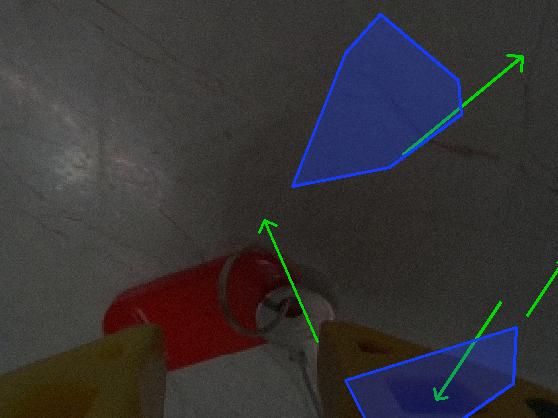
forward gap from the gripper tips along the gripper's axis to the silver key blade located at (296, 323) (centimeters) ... 1.4
